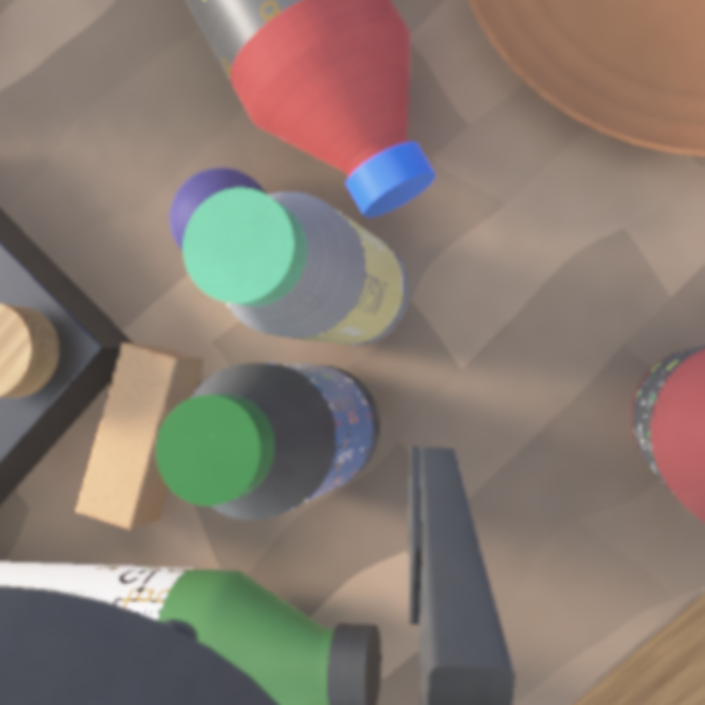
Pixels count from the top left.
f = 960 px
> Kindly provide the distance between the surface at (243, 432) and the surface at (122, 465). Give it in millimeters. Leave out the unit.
123
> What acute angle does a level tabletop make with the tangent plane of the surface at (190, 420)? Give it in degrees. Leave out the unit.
0
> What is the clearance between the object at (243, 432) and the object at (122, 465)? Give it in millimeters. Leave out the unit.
30
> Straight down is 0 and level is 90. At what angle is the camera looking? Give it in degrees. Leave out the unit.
13
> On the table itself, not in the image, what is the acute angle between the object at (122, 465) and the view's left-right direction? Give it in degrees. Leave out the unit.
75
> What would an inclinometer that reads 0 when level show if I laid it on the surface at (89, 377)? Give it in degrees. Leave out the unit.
89
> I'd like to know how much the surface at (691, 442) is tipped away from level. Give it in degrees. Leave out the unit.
67
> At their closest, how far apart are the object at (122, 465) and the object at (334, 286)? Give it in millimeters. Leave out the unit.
46
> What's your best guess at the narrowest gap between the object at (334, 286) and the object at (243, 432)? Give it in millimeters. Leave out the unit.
9
